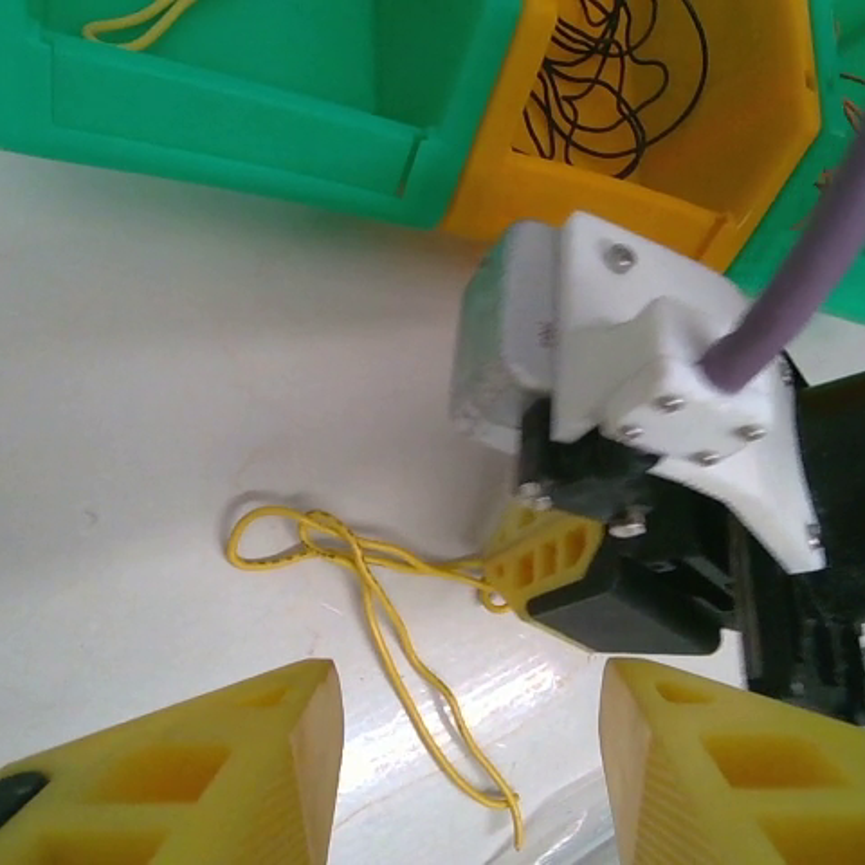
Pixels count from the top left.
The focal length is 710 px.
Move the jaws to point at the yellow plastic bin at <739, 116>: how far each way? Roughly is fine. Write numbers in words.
One hundred millimetres right, sixty-four millimetres up.
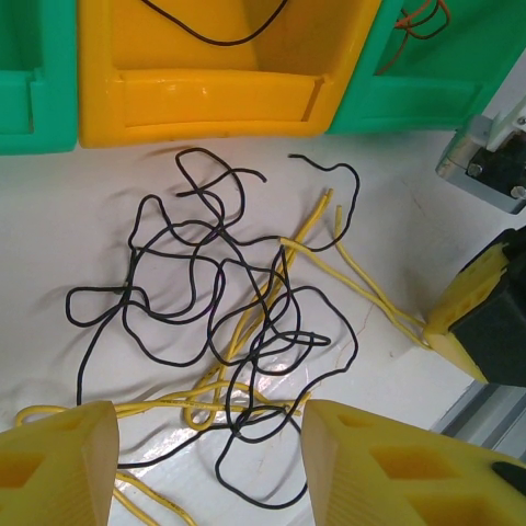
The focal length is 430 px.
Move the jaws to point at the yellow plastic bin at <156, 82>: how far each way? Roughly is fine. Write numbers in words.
Nineteen millimetres left, sixty-three millimetres up.
